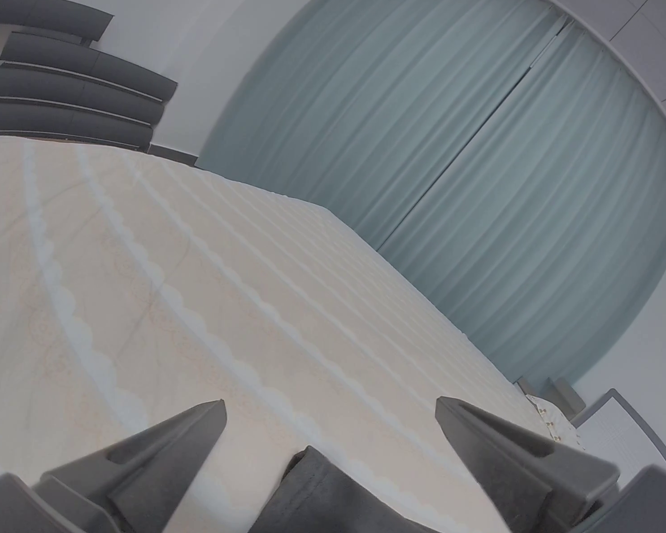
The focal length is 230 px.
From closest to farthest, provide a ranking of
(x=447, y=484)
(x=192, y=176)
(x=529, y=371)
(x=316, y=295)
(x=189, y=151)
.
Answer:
(x=447, y=484) < (x=316, y=295) < (x=192, y=176) < (x=529, y=371) < (x=189, y=151)

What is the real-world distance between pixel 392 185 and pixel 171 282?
132.0cm

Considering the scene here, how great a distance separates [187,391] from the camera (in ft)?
0.364

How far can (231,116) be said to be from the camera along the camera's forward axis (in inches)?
62.25

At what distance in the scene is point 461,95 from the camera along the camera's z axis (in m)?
1.105

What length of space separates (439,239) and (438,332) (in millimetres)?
775

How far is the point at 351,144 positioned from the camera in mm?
1343

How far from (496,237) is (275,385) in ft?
4.674

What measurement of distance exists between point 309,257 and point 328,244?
7.24 inches

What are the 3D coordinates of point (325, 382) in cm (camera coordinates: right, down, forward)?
(-0.7, 10.4, 19.3)

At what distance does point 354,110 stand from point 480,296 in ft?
4.429

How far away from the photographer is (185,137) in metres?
1.536

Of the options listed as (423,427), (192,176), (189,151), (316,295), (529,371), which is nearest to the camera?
(423,427)

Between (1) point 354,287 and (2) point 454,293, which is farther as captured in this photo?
(2) point 454,293

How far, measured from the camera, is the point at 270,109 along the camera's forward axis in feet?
4.833

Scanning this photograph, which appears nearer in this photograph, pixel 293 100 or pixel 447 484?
pixel 447 484

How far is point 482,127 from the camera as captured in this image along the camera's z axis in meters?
1.104

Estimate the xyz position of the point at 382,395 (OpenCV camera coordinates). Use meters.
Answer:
(0.055, 0.141, 0.229)

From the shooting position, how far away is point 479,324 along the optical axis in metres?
1.249

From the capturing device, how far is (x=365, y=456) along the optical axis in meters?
0.147

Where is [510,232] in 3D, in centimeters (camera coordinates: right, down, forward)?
(101.1, -21.5, 113.7)

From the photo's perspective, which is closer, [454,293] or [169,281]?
[169,281]

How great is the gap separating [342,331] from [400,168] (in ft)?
4.082
